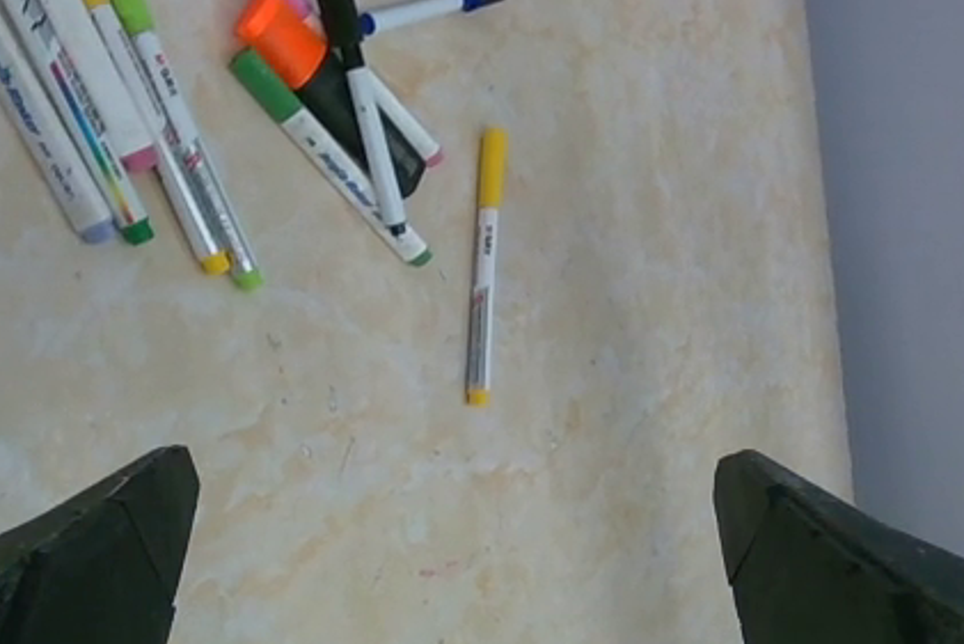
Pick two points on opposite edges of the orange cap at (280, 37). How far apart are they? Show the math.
Real span ≈ 3.5 cm
Edge pixels: (249, 5), (315, 72)
Span in pixels = sqrt((315 - 249)^2 + (72 - 5)^2) = 94 px
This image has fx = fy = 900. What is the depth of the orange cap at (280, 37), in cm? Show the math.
Distance from the camera = focal length * real span / span in pixels = 900 * 3.5 / 94 = 33.5 cm
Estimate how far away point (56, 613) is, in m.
0.10
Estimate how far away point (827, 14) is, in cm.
84.7
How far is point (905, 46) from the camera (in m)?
0.81
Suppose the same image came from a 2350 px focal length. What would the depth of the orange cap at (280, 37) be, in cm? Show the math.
Distance from the camera = focal length * real span / span in pixels = 2350 * 3.5 / 94 = 87.5 cm
